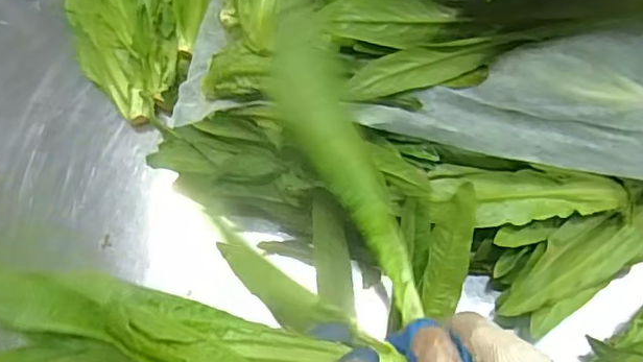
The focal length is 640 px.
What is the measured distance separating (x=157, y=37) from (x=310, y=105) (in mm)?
260

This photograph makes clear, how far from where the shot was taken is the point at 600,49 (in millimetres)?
405

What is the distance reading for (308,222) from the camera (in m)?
0.492

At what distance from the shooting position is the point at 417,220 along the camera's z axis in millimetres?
438

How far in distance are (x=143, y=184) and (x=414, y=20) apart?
0.929 feet

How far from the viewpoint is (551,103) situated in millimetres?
410

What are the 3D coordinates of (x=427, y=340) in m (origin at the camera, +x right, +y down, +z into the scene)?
(0.054, 0.080, 0.325)

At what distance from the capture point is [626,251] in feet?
1.524

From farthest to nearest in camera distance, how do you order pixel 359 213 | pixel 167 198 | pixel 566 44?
pixel 167 198 → pixel 566 44 → pixel 359 213

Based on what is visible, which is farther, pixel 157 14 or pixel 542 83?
pixel 157 14

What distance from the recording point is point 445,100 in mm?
412

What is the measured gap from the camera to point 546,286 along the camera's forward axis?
1.467 feet

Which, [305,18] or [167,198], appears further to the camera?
[167,198]

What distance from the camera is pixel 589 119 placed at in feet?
1.359

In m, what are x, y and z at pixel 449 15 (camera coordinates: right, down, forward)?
(0.082, -0.106, 0.408)

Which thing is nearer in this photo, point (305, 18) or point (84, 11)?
point (305, 18)

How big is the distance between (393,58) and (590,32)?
0.419 ft

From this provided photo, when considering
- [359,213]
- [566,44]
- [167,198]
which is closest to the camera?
[359,213]

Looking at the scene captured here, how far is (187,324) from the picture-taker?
302 millimetres

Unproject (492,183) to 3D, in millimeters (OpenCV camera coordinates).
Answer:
(119, 1, 447)

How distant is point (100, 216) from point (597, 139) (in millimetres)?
399

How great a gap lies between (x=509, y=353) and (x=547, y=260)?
171 mm

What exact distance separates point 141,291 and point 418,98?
20.5cm
